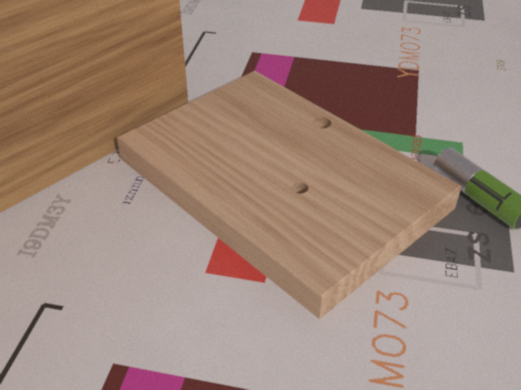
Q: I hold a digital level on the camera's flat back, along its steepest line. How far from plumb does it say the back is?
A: 42 degrees.
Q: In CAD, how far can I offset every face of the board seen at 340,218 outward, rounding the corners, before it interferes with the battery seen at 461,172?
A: 0.8 cm.
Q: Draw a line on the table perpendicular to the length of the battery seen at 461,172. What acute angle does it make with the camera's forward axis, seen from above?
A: 56 degrees.
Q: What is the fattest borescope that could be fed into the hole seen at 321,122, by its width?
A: 1.0 cm.
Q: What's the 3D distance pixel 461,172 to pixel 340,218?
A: 7.0 cm.
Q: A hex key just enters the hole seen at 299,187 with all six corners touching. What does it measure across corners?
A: 0.8 cm.
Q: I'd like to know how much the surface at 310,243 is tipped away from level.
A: 0 degrees.
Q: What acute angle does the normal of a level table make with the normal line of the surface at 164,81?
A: 90 degrees.
